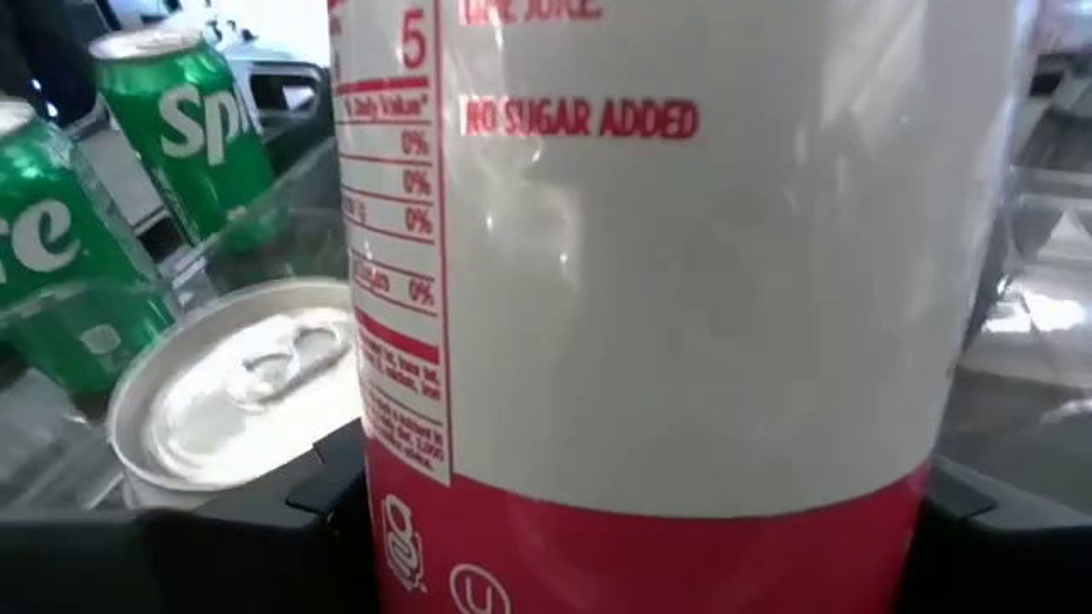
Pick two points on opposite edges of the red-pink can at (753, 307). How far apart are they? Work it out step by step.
Physical size ≈ 6.6 cm
Edge pixels: (354, 307), (970, 307)
Size in the image = 970 − 354 = 616 px
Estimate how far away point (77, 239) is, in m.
0.227
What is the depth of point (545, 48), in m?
0.043
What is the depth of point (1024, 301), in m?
0.300
